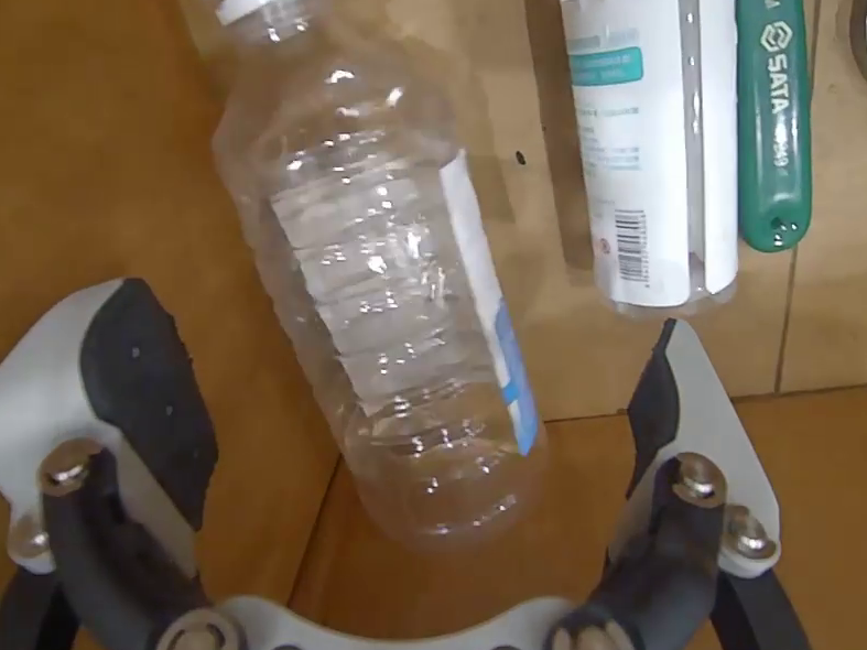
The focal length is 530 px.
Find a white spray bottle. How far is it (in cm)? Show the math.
Pixel: (648, 1)
Edges: (563, 16), (734, 10)
Apparent size = sqrt((734 - 563)^2 + (16 - 10)^2) = 171 px
Physical size ≈ 3.9 cm
Distance = focal length * physical size / apparent size = 530 * 3.9 / 171 = 12.1 cm
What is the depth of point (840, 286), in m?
0.172
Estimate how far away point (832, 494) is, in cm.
15.7
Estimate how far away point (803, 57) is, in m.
0.133
